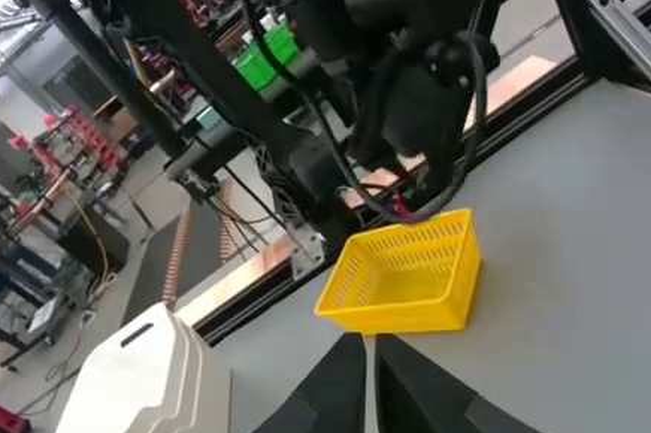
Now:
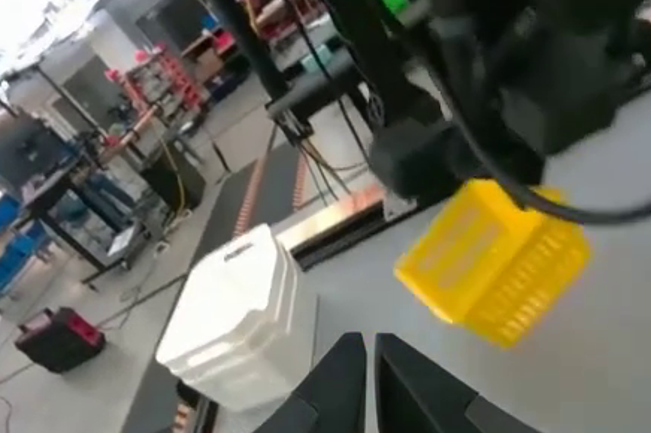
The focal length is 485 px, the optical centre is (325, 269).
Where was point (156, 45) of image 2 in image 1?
[65, 108]
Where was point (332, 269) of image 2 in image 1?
[244, 339]
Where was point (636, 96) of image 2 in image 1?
[524, 129]
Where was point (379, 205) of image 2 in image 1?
[287, 263]
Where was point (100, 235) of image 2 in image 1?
[22, 309]
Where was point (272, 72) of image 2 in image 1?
[169, 132]
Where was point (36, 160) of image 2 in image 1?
out of view
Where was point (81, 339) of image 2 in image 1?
[1, 431]
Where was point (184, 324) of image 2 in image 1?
[75, 428]
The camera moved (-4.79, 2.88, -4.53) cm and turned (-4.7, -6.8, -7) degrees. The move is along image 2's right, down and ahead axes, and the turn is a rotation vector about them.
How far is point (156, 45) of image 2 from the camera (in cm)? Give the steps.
In image 1: (65, 108)
Lens distortion: small
With the camera's turn undone = (65, 108) rotated by (4.7, 6.8, 7) degrees = (151, 45)
Disparity in x = 151 - 156 = -5 px, too small to triangulate
Depth ≈ 457.3 cm
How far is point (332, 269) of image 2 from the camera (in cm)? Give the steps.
In image 1: (244, 339)
Lens distortion: small
With the camera's turn undone = (244, 339) rotated by (4.7, 6.8, 7) degrees = (297, 291)
Disparity in x = 297 - 332 = -35 px
Pixels from centre = 297 - 325 = -28 px
Depth = (focal length * move right - pixels from centre * move ahead) / disparity = (485 * (-4.79) - (-28) * (-4.53)) / (-35) = (-2323.15 - 126.84) / (-35) = -2449.99 / (-35) = 70.0 cm
